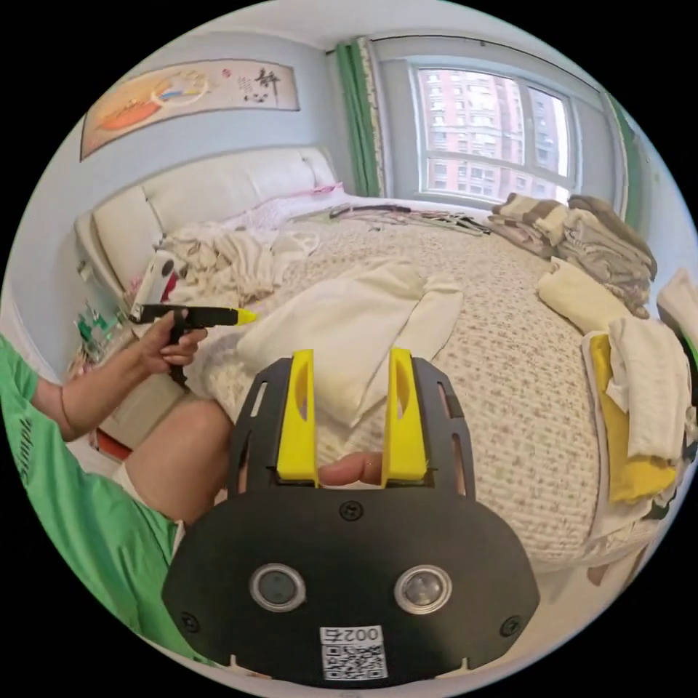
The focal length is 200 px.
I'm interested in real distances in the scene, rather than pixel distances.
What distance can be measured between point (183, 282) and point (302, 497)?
0.802 meters

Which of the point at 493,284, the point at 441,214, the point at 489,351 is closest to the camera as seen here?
the point at 489,351

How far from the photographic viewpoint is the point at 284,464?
60mm

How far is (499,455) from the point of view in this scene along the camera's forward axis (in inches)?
7.01

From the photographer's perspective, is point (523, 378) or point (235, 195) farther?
point (235, 195)

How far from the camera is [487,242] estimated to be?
643 millimetres

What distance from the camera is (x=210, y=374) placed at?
330 mm

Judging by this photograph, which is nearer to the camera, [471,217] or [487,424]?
[487,424]

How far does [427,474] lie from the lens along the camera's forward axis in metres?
0.060

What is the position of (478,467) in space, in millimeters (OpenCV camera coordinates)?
(138, 121, 175)

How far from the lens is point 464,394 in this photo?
23.7cm

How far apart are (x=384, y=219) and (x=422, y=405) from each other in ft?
3.719

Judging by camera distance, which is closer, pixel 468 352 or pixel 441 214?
pixel 468 352

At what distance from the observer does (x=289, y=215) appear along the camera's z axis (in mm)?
1194

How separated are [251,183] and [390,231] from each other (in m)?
1.088

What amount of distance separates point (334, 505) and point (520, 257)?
2.916 feet

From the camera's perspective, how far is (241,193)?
3.200ft

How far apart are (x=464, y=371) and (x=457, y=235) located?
742 mm

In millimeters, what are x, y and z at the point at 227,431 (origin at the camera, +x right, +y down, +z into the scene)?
(-241, 148, 336)

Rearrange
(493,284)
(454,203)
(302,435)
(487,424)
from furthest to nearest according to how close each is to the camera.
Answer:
(454,203) → (493,284) → (487,424) → (302,435)

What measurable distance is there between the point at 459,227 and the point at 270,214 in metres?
1.156

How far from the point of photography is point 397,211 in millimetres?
1036

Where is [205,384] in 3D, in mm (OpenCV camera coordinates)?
(-286, 58, 338)
